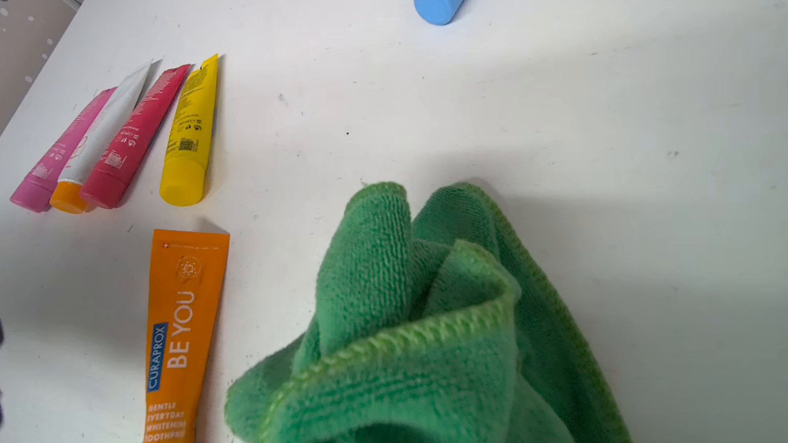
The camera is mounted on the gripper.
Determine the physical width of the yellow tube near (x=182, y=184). 3 cm
